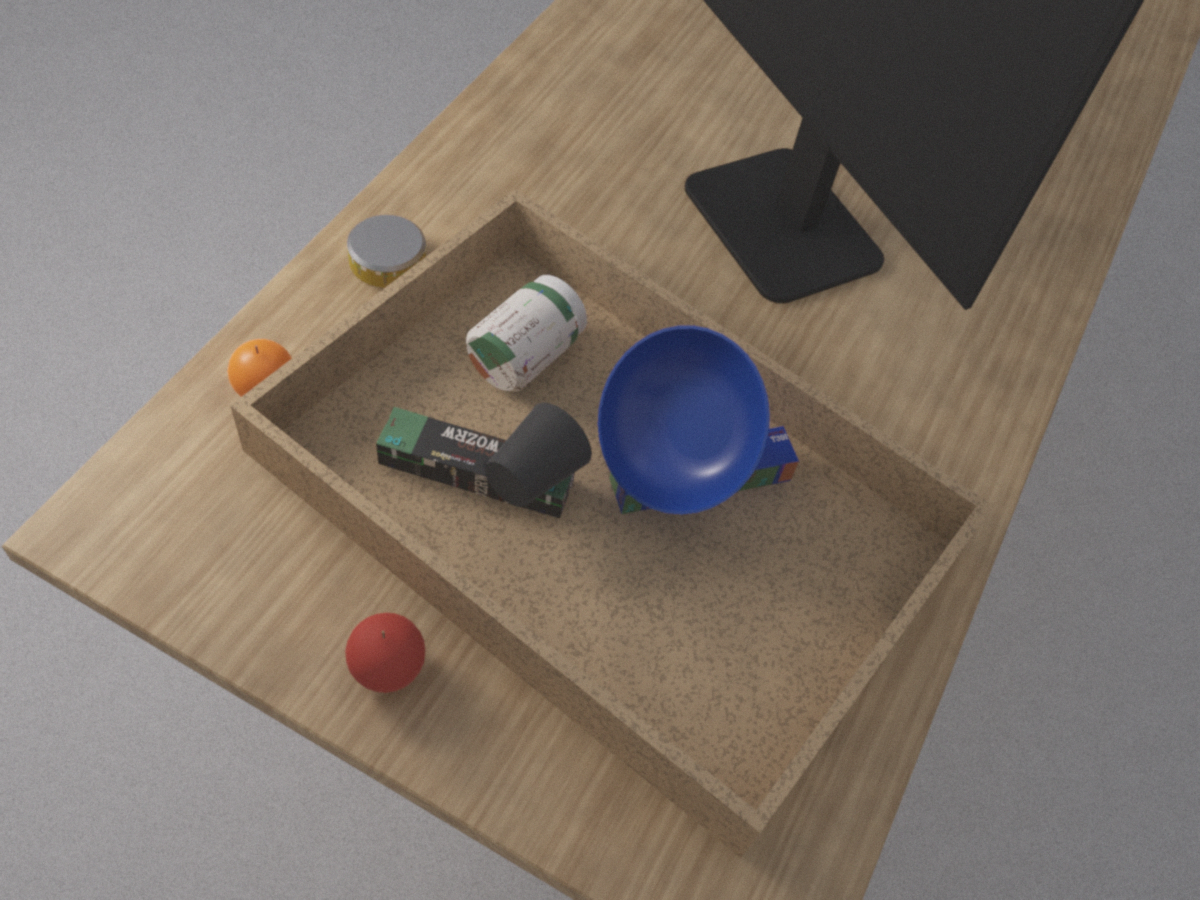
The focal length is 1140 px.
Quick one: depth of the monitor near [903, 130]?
1113 millimeters.
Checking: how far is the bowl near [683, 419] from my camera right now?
1103 millimeters.
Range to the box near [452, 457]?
1092 millimeters.
